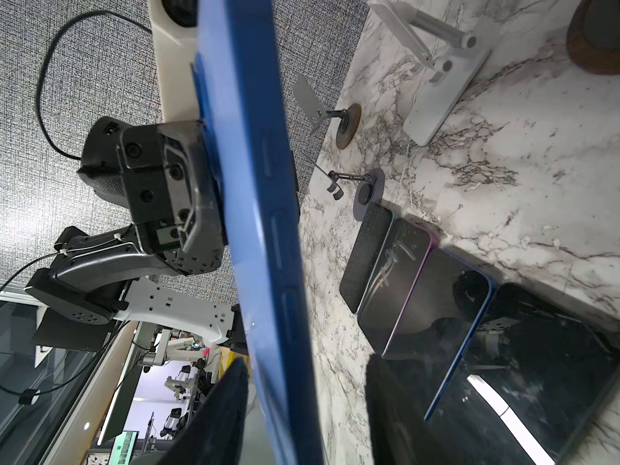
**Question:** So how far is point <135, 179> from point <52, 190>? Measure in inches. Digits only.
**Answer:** 31.4

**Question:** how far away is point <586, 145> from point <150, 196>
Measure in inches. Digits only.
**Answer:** 11.1

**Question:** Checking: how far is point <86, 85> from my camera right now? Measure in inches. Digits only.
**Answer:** 23.6

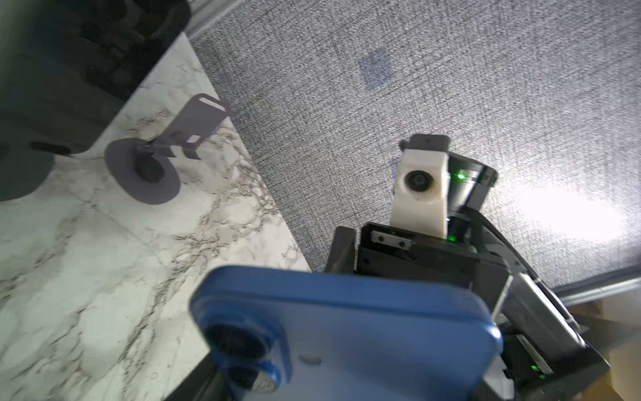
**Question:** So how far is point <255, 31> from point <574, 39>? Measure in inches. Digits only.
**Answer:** 27.2

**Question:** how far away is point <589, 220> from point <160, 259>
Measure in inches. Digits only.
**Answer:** 37.2

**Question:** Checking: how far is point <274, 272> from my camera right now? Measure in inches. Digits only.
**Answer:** 2.1

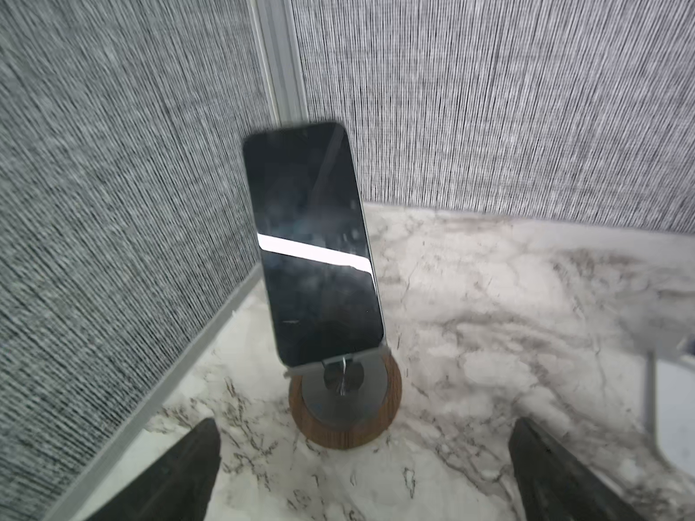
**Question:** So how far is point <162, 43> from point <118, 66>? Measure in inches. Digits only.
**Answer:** 2.2

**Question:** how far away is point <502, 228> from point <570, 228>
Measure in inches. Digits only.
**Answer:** 3.4

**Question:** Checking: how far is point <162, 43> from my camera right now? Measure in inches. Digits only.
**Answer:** 11.8

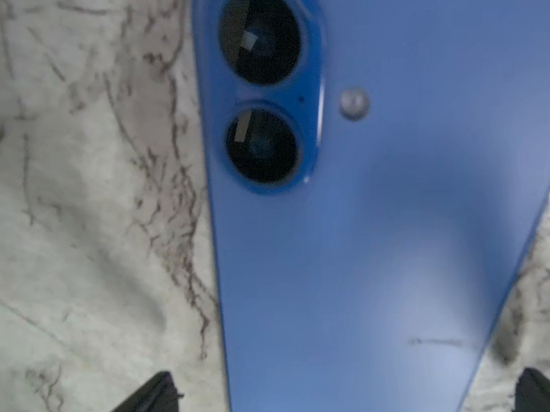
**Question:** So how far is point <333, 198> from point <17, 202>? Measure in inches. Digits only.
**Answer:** 3.3

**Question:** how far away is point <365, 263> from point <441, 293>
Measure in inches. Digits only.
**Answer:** 0.8

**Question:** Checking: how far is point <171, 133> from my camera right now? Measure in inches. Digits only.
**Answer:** 3.2

